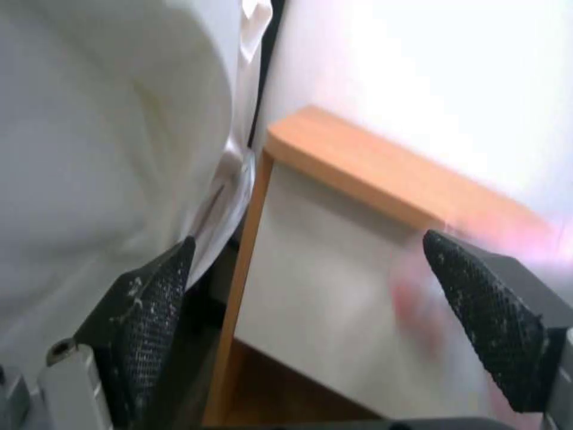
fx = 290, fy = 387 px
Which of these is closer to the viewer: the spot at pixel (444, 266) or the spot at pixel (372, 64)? the spot at pixel (444, 266)
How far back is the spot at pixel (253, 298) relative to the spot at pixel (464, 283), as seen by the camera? about 19.4 cm
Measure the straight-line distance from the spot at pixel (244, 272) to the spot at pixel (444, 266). about 20.5 cm
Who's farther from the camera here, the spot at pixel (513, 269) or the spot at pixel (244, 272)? the spot at pixel (244, 272)
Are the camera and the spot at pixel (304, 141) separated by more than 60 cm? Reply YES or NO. NO
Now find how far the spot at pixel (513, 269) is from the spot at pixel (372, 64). about 47.9 cm
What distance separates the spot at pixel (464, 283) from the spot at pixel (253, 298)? about 22.0 cm
